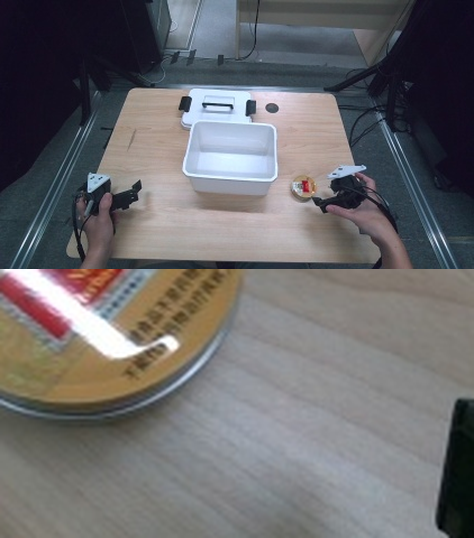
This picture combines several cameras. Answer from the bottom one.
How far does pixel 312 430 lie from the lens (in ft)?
0.46

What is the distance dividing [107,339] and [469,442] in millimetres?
65

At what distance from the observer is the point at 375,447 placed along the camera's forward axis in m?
0.14

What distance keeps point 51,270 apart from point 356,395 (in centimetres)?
7.4

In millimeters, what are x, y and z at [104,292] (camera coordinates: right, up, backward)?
(-26, 22, -116)

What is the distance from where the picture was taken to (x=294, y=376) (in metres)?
0.14

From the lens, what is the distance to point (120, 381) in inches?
4.43

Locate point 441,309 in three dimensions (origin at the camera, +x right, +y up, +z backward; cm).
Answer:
(4.9, 2.3, -15.3)

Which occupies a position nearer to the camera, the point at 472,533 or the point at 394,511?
the point at 472,533

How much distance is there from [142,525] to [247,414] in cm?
3.4

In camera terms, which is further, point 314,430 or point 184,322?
point 314,430

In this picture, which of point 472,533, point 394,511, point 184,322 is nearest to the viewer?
point 472,533

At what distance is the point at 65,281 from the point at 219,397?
0.04 metres

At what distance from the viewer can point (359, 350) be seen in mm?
147

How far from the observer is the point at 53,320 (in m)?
0.11

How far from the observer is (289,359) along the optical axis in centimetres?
14.4

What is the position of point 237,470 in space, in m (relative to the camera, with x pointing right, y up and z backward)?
(0.000, -0.015, -0.136)

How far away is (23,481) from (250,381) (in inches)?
2.20

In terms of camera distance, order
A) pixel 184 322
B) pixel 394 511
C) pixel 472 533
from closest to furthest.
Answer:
pixel 472 533, pixel 184 322, pixel 394 511

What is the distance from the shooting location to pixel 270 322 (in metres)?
0.14

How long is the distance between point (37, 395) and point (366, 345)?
0.08 meters

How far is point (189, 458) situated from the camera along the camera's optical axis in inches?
5.30

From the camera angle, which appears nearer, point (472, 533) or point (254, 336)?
point (472, 533)
